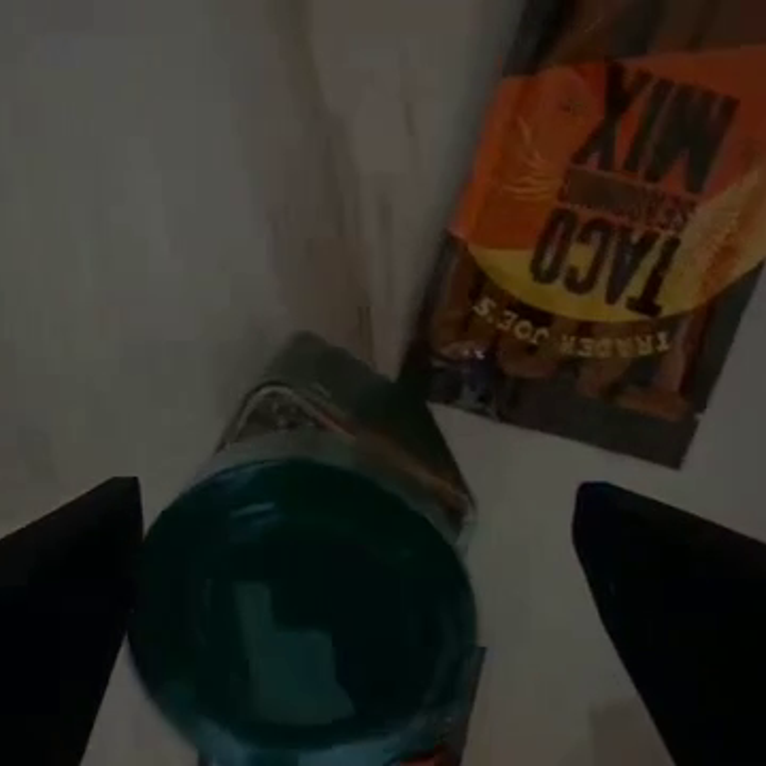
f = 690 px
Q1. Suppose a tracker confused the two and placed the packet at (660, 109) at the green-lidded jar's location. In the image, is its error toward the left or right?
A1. Left.

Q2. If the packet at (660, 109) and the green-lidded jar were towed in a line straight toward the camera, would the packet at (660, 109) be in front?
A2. No.

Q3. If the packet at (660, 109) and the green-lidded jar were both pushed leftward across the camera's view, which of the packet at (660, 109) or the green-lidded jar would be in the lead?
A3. The green-lidded jar.

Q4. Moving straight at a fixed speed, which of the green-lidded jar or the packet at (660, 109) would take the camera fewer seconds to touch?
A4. The green-lidded jar.

